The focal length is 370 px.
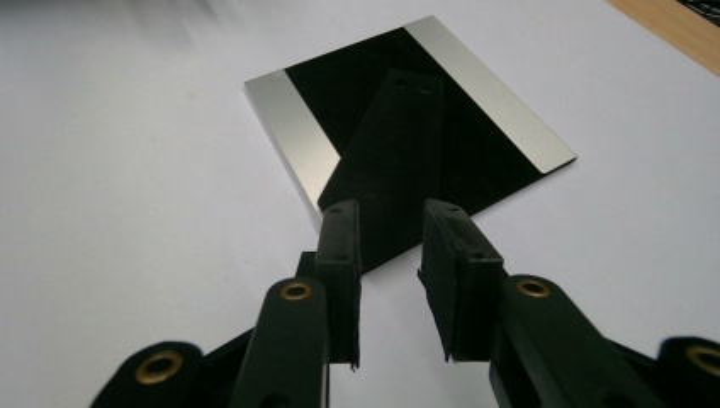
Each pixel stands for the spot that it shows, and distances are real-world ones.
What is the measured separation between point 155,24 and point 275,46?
100mm

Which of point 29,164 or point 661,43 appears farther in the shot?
point 661,43

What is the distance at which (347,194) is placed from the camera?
212mm

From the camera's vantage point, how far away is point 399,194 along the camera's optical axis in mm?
212

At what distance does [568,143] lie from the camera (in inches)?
9.45

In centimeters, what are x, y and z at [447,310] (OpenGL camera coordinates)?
(1.9, -2.3, -8.1)

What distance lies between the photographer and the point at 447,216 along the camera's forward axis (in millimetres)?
92

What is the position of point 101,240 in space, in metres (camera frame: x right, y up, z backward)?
(-0.141, -0.020, -0.201)

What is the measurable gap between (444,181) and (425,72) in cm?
9.1

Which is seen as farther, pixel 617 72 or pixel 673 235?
pixel 617 72

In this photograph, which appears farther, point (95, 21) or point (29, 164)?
point (95, 21)

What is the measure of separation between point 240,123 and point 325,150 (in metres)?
0.061

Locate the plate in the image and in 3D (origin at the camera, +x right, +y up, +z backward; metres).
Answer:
(474, 145), at (0.073, 0.037, -0.234)

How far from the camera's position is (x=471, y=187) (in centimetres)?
21.9

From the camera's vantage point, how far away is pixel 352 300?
0.077 meters

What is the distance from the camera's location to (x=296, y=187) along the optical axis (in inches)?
8.65

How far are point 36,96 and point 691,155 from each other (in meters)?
0.437

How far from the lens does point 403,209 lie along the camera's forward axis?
0.684 feet
